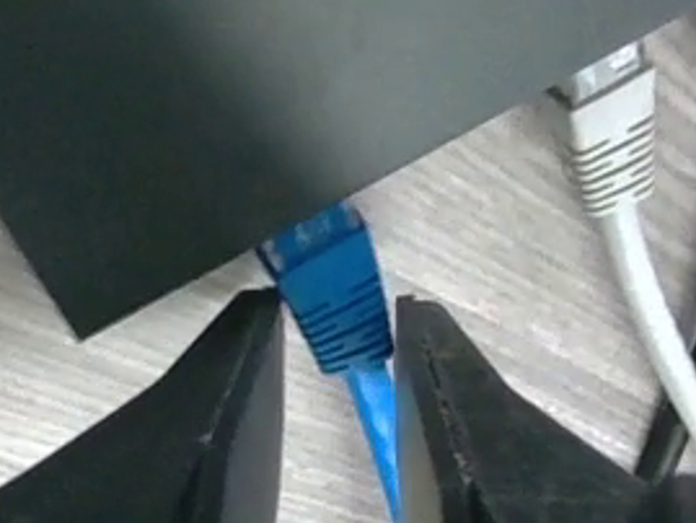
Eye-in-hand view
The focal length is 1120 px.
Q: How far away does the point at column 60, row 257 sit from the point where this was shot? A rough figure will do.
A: 109 millimetres
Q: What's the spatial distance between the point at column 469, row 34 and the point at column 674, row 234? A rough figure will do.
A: 89 millimetres
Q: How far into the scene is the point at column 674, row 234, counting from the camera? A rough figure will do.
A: 192 millimetres
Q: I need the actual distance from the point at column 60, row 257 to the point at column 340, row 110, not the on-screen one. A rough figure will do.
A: 31 millimetres
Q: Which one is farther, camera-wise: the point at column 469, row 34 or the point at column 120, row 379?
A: the point at column 120, row 379
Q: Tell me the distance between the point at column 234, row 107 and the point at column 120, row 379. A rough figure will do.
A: 60 millimetres
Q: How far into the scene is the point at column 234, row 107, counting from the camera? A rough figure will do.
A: 108 millimetres
